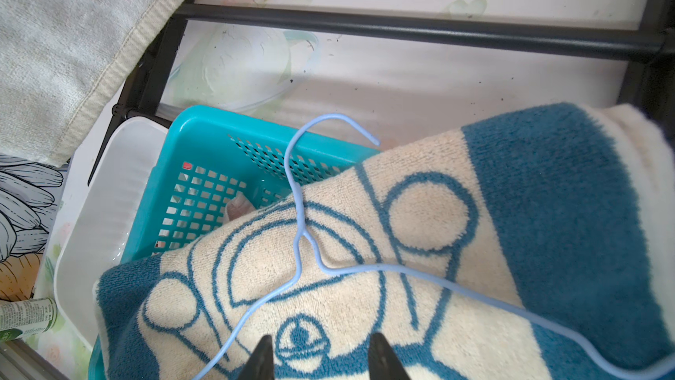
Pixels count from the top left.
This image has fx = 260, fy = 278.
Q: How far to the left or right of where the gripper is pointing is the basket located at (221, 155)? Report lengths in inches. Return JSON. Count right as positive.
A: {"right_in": -4.1}
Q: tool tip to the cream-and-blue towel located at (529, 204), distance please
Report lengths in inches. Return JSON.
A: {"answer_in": 4.1}
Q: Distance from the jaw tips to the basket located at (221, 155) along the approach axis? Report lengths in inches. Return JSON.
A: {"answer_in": 7.6}
